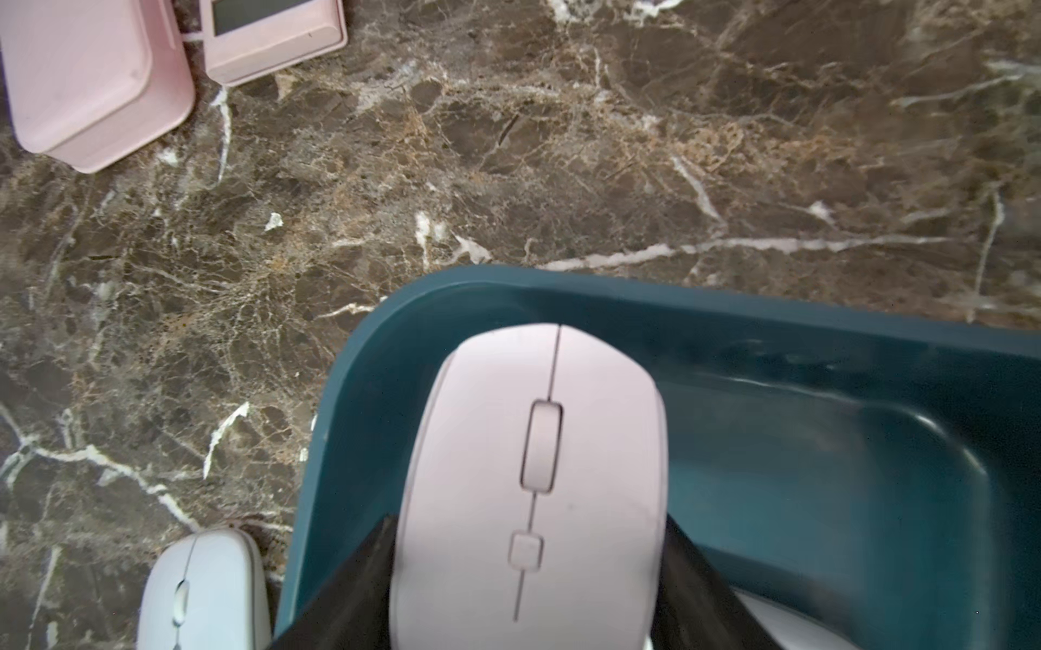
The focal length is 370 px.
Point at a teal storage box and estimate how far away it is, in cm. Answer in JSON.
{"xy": [854, 441], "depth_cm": 14.5}
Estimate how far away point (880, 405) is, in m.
0.145
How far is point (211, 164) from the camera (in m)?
0.209
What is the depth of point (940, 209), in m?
0.150
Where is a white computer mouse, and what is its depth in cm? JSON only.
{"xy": [533, 522], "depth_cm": 7.3}
